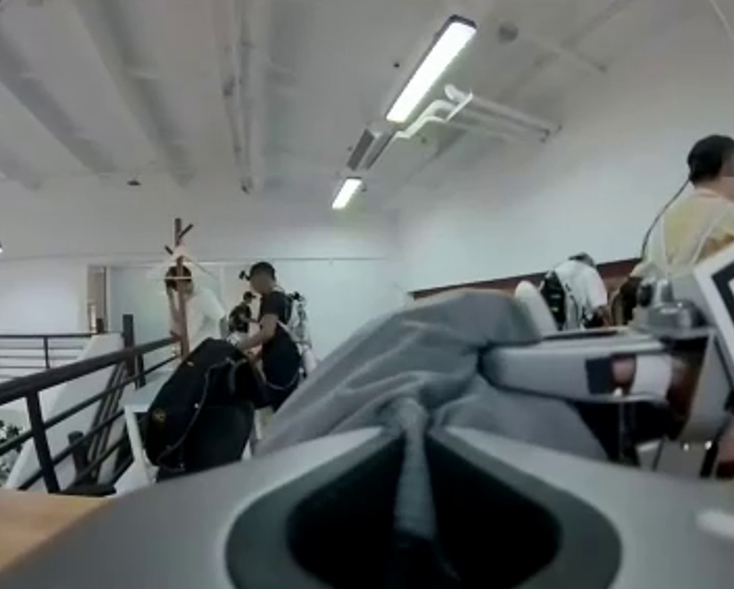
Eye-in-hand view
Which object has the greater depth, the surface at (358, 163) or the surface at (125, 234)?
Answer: The surface at (125, 234).
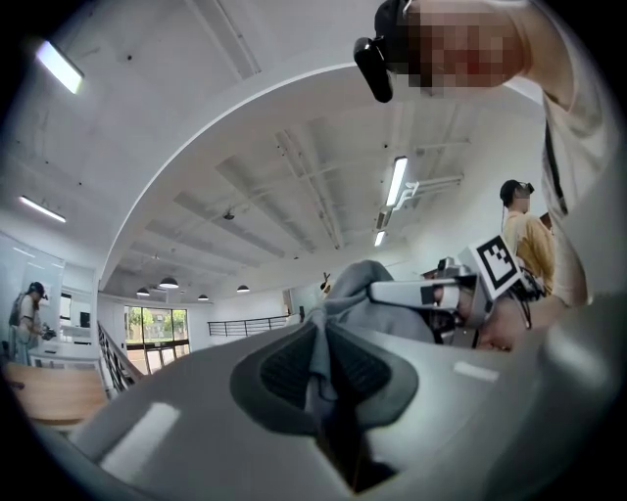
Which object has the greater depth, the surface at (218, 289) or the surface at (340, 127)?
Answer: The surface at (218, 289).
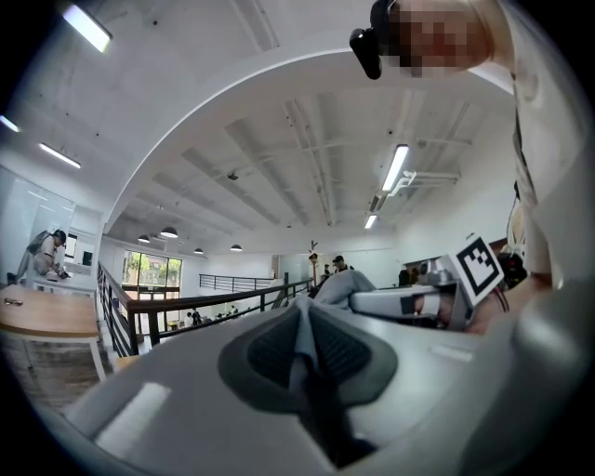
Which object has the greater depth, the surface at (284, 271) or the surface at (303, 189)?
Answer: The surface at (284, 271).
